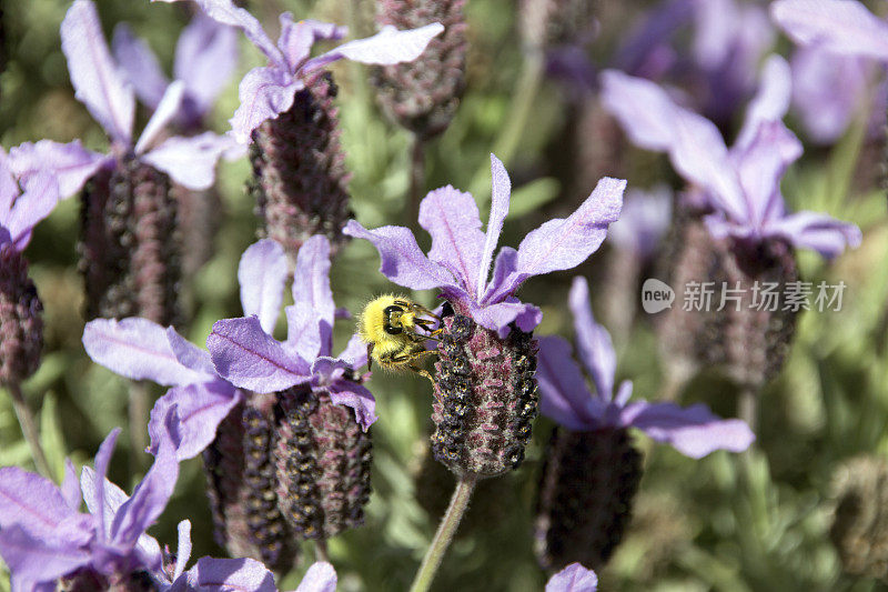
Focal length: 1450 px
> Tell me the width of the pink-tinged flower head at (604, 442) in the real world. (in cm) Reply in plain English.
The width of the pink-tinged flower head at (604, 442) is 2.7 cm.
> The pink-tinged flower head at (604, 442), length end to end? (in cm) Reply in plain English.
The real-world length of the pink-tinged flower head at (604, 442) comes to approximately 4.1 cm.
> I'm about to grab the textured flower cone at (302, 171). How wide is it? (in cm) Reply in plain English.
From the image, the width of the textured flower cone at (302, 171) is estimated at 1.3 cm.
> Tell me how long the textured flower cone at (302, 171) is, end to end. (in cm) Reply in plain English.
In real life, the textured flower cone at (302, 171) is about 2.6 cm long.
> Sanity check: how long is the lavender flower at (210, 409) really? (in cm) Reply in plain English.
The longest side of the lavender flower at (210, 409) is approximately 3.5 cm.
